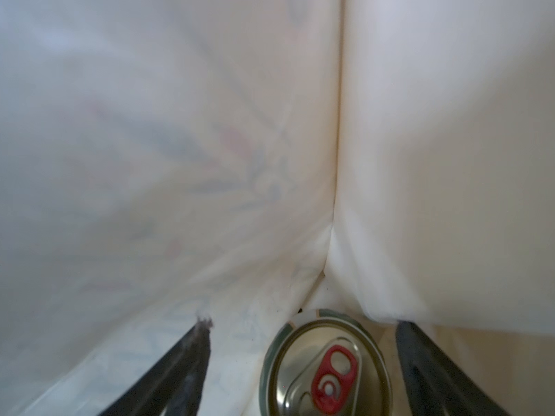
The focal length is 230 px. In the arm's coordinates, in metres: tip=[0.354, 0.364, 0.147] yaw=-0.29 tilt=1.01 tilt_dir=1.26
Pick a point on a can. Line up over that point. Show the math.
Can: at (324, 371)
Going straight down, the gripper lands at: (300, 338)
Offset right in the image ≈ 0.010 m
Offset up in the image ≈ -0.013 m
Image right, in the arm's axes = (cos(yaw), sin(yaw)) = (cos(-0.29), sin(-0.29)) = (0.958, -0.286)
Image up, in the arm's axes = (-sin(yaw), cos(yaw)) = (0.286, 0.958)
Move = offset right × image right + offset up × image up = 0.010 × (0.958, -0.286) + (-0.013) × (0.286, 0.958) = (0.006, -0.015) m
Target = tip + move = (0.354, 0.364) + (0.006, -0.015) = (0.360, 0.349) m
Distance to move = √(0.006² + (-0.015)²) = 0.016 m
Lined up to begin with (within 0.02 m)? 0.016 < 0.02, so yes
